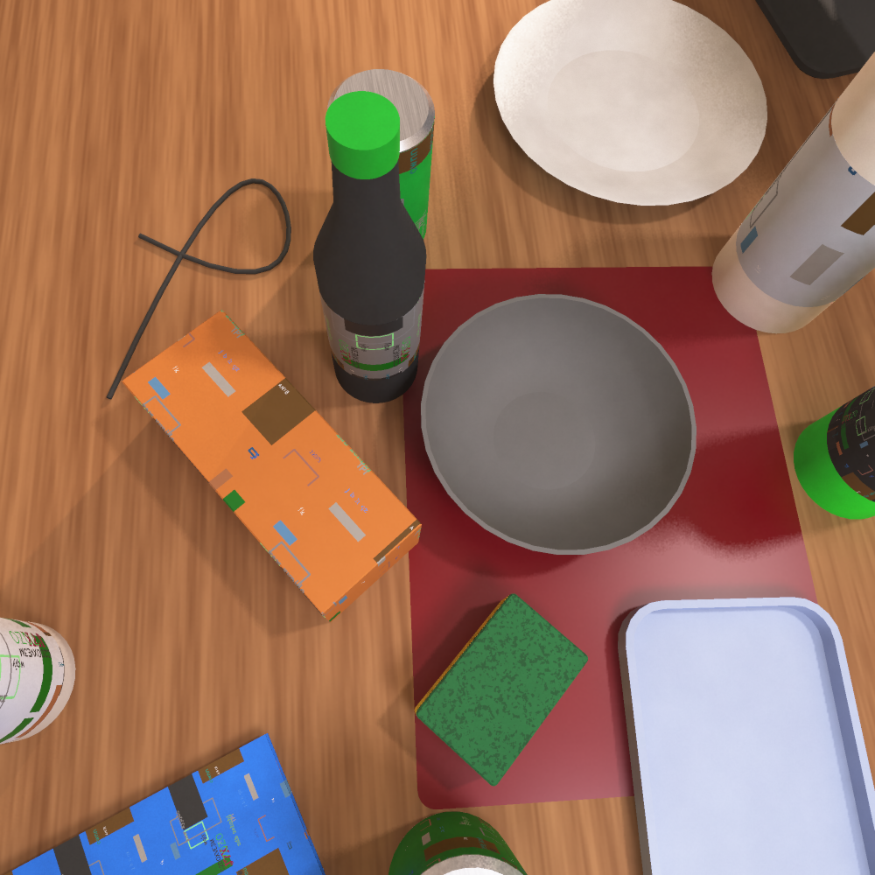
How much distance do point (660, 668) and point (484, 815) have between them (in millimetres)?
140

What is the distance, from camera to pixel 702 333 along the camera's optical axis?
1.700 ft

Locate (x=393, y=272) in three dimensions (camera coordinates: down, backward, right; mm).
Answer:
(-83, -342, -22)

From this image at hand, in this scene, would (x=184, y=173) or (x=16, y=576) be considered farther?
(x=184, y=173)

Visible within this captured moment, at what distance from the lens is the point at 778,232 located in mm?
447

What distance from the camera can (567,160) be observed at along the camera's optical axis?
55.2 centimetres

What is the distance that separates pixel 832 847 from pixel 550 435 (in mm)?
299

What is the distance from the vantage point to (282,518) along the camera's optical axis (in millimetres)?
392

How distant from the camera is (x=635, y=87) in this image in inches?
23.20

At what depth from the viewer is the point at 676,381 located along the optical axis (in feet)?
1.475

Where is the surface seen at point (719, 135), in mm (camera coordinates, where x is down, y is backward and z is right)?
(-252, -570, 235)

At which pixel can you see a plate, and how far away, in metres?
(631, 99), 0.585 metres

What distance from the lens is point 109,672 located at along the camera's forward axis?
1.364ft

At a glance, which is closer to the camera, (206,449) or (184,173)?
(206,449)

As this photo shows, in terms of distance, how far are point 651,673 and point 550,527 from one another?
0.110 meters

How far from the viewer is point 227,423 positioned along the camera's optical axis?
40.8 cm

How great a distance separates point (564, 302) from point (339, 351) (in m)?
0.158

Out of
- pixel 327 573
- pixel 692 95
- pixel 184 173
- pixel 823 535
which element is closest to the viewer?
pixel 327 573
